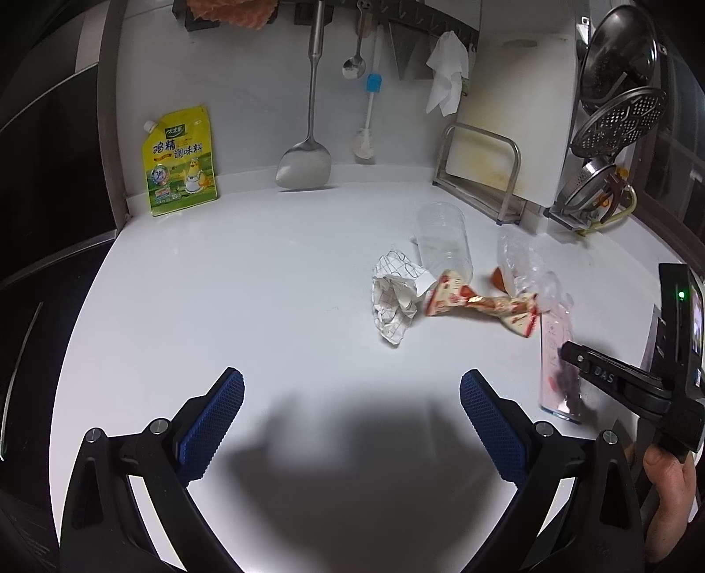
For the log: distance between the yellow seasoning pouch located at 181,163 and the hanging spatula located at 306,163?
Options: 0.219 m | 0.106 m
0.219 m
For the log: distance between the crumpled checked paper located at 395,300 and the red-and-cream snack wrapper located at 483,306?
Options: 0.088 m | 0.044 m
0.088 m
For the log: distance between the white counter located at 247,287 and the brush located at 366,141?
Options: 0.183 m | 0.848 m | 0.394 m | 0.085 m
0.394 m
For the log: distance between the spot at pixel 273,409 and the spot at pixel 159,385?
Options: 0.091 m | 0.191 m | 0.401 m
0.091 m
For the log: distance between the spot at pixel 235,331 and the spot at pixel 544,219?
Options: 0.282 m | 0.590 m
0.590 m
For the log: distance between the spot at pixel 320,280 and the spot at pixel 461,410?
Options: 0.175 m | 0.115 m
0.175 m
